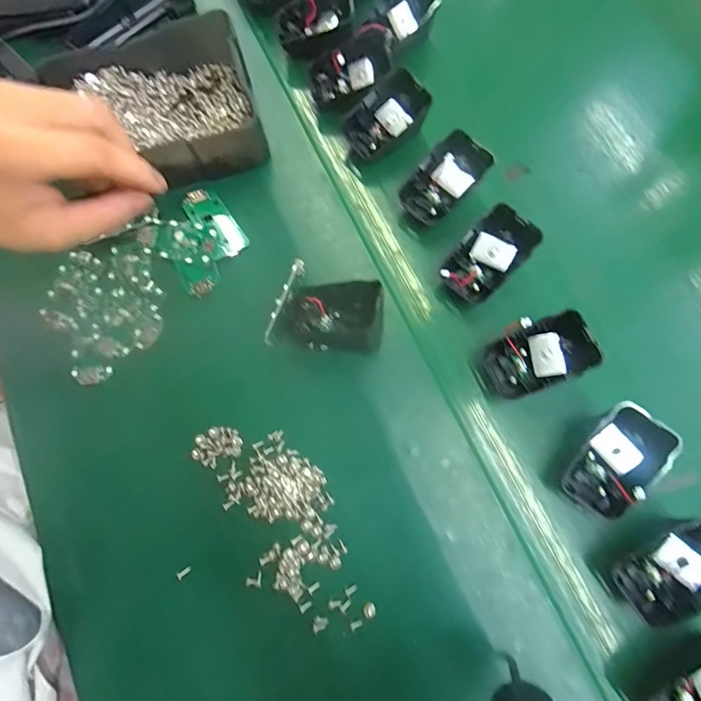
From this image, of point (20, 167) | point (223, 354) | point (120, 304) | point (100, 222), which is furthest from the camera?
point (223, 354)

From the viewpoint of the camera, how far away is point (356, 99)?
0.34 metres

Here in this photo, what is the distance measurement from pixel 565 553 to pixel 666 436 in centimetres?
9.9

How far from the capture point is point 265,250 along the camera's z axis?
1.096 ft

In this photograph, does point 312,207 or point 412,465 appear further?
point 312,207

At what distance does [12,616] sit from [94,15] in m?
0.47

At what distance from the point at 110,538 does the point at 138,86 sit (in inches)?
14.77

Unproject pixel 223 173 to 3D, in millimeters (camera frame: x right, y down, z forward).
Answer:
(-104, -144, 344)

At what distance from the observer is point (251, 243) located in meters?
0.34

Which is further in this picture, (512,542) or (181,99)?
(181,99)

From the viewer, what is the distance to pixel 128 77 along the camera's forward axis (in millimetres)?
352

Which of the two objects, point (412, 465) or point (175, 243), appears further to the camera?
point (175, 243)

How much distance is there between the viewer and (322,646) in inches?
11.87

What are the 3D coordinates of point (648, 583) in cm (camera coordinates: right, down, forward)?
(18.9, 14.8, 26.8)

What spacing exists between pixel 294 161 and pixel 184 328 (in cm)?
16.4

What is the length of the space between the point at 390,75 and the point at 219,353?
266 millimetres

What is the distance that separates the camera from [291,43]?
1.213 ft

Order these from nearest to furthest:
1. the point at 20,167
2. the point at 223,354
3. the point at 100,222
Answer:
the point at 20,167, the point at 100,222, the point at 223,354

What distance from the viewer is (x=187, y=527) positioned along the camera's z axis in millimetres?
357

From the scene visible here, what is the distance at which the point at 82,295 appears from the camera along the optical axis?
331mm

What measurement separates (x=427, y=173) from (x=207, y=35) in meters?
0.21

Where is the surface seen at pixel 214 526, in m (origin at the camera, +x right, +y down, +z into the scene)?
(-0.116, 0.150, 0.360)

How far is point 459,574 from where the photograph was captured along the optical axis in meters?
0.27
